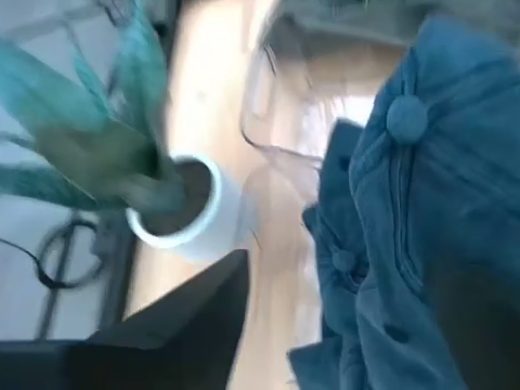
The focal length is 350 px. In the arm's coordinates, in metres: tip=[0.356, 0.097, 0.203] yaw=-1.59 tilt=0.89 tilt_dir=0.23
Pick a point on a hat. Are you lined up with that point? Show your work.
Hat: at (460, 206)
Going straight down, the gripper lands at: (389, 340)
Error right in the picture ~ 0.042 m
Error up in the picture ~ 0.017 m
Picture right, in the arm's axes = (cos(yaw), sin(yaw)) = (cos(-1.59), sin(-1.59)) = (-0.019, -1.000)
Picture up, in the arm's axes = (-sin(yaw), cos(yaw)) = (1.000, -0.019)
Move = error right * picture right + error up * picture up = 0.042 * (-0.019, -1.000) + 0.017 * (1.000, -0.019) = (0.016, -0.042) m
Goal = tip + move = (0.356, 0.097) + (0.016, -0.042) = (0.372, 0.055) m
Length of the move = sqrt(0.016**2 + (-0.042)**2) = 0.045 m
Lined up (within 0.02 m)? 0.045 >= 0.02, so no
